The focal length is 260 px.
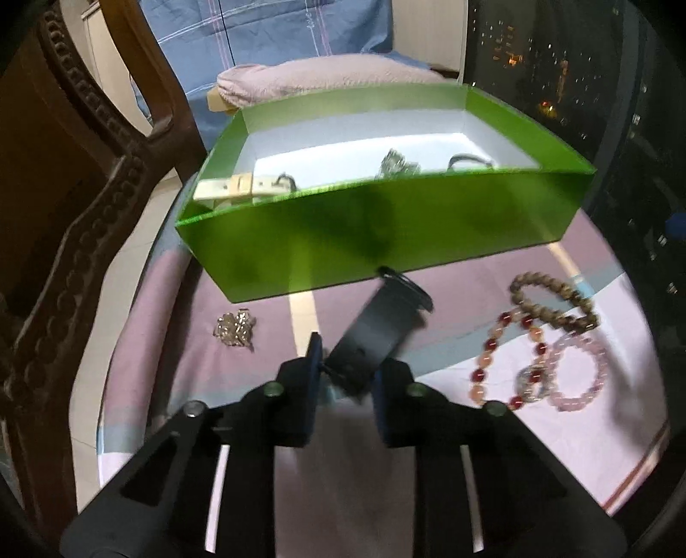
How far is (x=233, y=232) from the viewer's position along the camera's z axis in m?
0.119

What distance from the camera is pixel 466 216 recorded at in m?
0.135

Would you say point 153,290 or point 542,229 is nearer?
point 153,290

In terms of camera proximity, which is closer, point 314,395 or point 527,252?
point 314,395

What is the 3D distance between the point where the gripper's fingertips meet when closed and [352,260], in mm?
46

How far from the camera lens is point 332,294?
0.536ft

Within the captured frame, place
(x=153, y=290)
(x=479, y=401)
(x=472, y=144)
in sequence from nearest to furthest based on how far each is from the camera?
(x=479, y=401)
(x=153, y=290)
(x=472, y=144)

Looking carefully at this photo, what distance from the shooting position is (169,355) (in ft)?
0.436

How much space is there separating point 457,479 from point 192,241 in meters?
0.143

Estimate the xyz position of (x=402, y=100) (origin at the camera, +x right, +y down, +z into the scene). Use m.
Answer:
(0.069, -0.198, 0.251)

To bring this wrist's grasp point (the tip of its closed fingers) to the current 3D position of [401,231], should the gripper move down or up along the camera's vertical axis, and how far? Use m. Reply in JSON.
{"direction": "up", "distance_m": 0.056}

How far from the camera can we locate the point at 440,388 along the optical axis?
120mm

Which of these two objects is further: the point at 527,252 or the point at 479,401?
the point at 527,252

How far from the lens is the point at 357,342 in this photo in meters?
0.107

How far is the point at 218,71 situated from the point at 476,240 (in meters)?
0.917

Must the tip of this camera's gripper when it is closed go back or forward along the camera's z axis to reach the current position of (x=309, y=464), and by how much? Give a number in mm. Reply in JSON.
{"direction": "back", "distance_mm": 29}

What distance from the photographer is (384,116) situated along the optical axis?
0.868 feet

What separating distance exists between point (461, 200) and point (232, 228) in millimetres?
117

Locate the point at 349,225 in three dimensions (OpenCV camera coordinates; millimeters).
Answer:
(3, -23, 128)

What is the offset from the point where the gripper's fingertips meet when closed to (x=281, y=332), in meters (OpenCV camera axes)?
(-0.036, 0.000, 0.019)

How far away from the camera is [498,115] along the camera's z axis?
206mm

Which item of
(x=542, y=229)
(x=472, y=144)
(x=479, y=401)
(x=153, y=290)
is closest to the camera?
(x=479, y=401)

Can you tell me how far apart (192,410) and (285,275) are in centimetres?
9.5

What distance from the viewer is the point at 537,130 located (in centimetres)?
15.9

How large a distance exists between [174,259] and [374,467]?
0.170 meters

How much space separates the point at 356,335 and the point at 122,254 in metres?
1.175

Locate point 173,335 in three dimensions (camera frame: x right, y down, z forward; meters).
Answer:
(-0.112, 0.042, 0.144)
